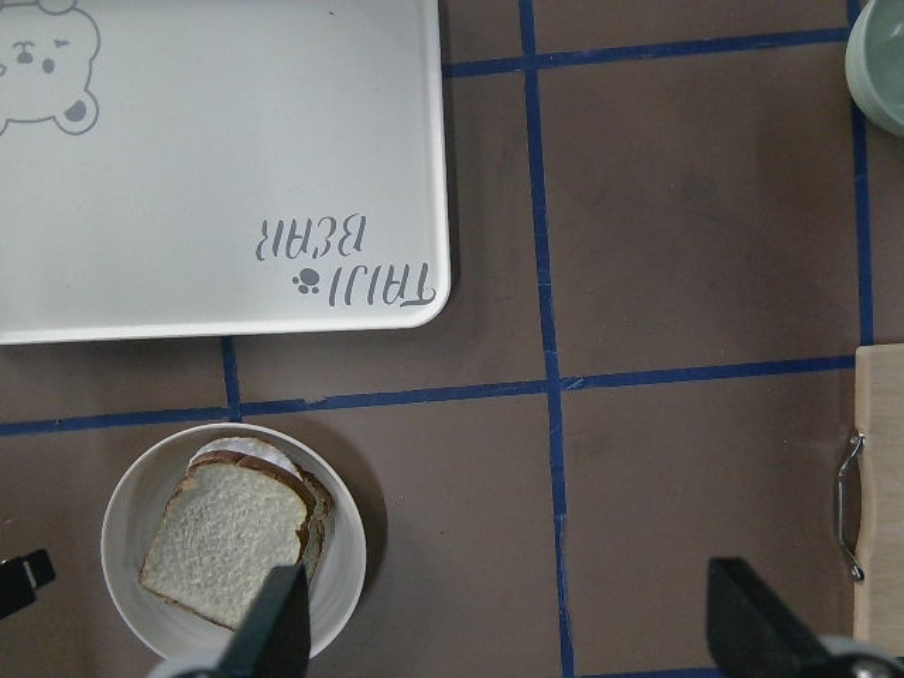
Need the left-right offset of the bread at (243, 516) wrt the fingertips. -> Left: 164 millimeters.
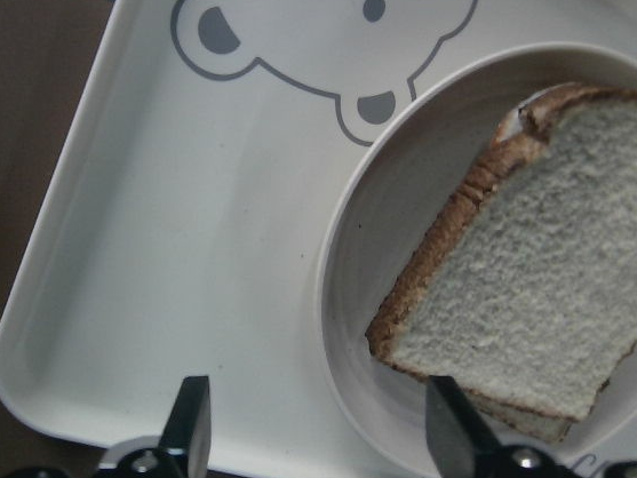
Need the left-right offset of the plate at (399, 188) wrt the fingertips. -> Right: 39 millimeters.
